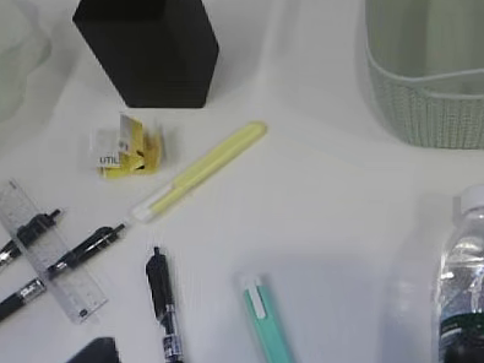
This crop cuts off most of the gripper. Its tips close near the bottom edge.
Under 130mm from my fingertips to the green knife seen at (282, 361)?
no
